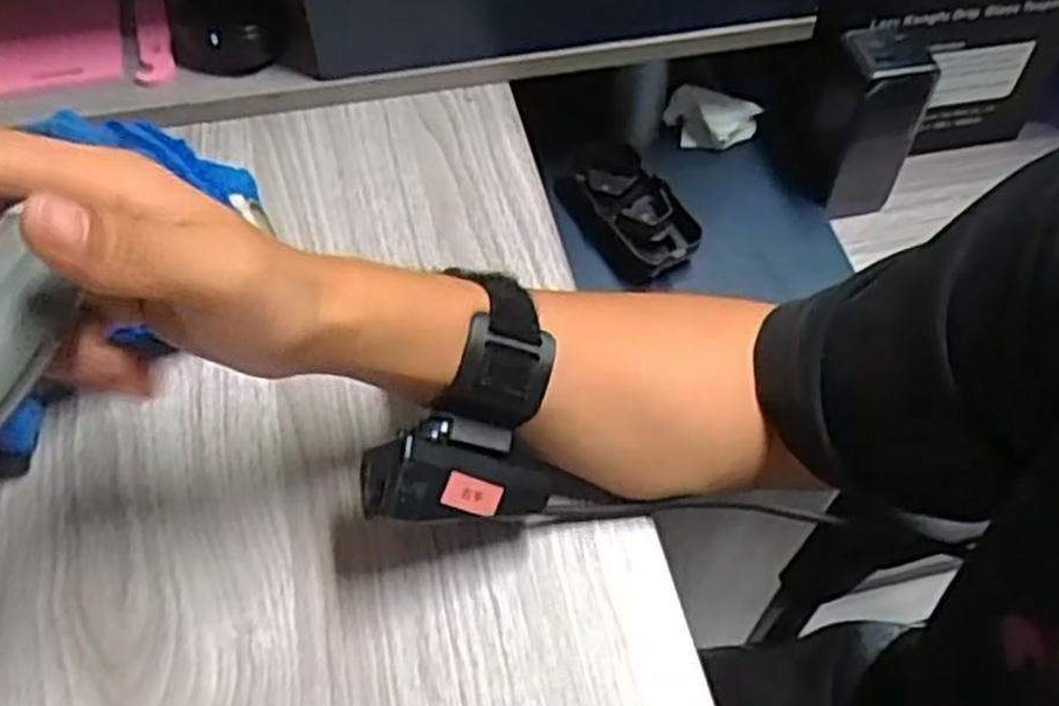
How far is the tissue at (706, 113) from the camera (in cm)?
66.8
